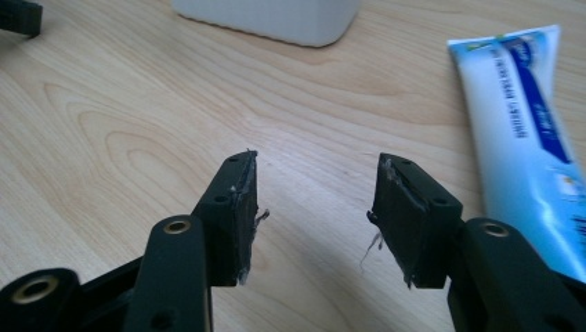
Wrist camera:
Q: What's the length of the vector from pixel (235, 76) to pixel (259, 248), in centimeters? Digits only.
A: 11.6
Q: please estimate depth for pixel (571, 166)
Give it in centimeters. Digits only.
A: 11.5
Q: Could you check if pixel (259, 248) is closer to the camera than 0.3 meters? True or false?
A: true
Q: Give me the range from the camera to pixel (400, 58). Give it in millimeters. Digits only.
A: 199
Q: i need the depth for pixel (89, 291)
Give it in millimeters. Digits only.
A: 60
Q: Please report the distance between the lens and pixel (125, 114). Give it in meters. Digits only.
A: 0.187
